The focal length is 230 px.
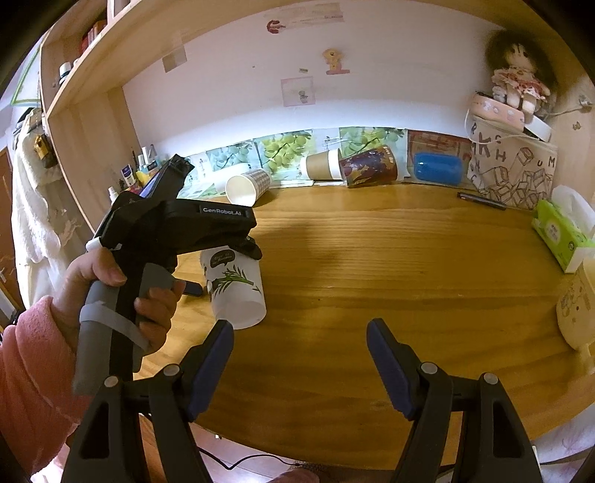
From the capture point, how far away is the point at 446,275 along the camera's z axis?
24.3 cm

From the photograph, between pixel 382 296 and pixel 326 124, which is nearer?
pixel 382 296

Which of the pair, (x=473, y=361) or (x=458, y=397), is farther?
(x=473, y=361)

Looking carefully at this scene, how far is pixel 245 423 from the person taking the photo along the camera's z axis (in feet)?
0.53

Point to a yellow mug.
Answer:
(578, 304)

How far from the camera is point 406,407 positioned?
0.06 metres

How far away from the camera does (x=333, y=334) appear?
0.22 m

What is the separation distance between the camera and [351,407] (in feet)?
0.53

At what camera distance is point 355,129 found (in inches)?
17.61

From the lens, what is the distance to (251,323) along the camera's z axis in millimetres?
229

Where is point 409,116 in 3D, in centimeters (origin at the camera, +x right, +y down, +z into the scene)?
(24.1, -32.1, 39.1)

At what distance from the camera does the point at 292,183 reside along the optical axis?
493mm

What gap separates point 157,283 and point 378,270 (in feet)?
0.77

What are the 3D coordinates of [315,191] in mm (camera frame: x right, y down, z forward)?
(29, -142, 450)

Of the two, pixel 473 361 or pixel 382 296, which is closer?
pixel 473 361

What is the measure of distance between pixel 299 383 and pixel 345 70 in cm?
55.3

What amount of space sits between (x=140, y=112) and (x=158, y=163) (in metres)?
0.21

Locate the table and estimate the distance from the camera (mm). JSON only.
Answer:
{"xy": [372, 278], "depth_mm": 262}

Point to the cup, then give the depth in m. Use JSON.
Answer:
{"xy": [236, 290], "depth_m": 0.206}

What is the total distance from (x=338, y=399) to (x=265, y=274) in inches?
7.13
